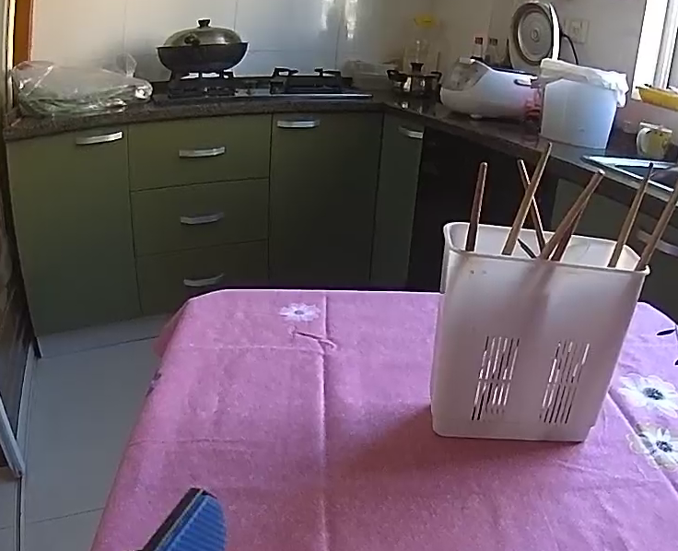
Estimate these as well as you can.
Determine whether the point at <520, 443> is positioned farther from the camera than the point at <327, 93>. True or false? false
Is the point at <88, 392> more distant from the camera than 370 cm? True or false? false
Depth to the point at <311, 507>, please. I need it in cm. Number only. 36
Who's farther from the camera here, the point at <346, 529> or the point at <305, 65>? point at <305, 65>
camera to the point at <127, 261> distance pls
I need it in cm. Number only. 181
Compute the norm of the vector from the point at <305, 65> to the point at <127, 261>. I need it in cm. Number only. 110
